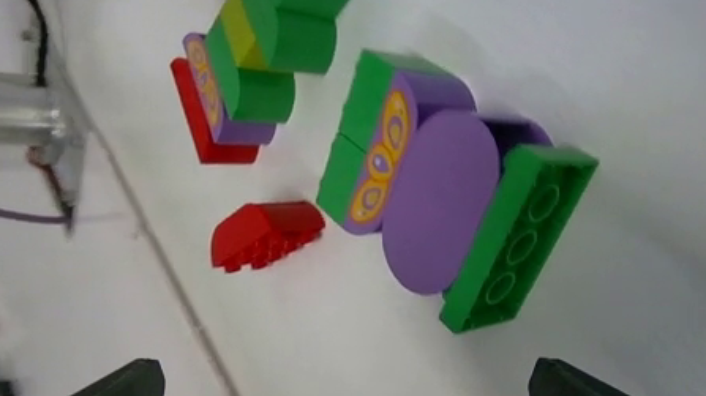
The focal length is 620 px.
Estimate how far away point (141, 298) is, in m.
0.477
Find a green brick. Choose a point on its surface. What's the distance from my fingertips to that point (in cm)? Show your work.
Where the fingertips would meet: pixel (344, 378), depth: about 14.9 cm
Green brick: pixel (545, 179), depth: about 18.0 cm
Forward = object depth - fingertip depth = 18.0 - 14.9 = 3.1 cm
Right of the fingertips: about 5.8 cm
Down from the fingertips: about -5.3 cm
Straight-line distance = sqrt(forward^2 + right^2 + down^2) = sqrt(3.1^2 + 5.8^2 + (-5.3)^2) = 8.4 cm
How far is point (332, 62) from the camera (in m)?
0.281
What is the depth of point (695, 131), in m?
0.167
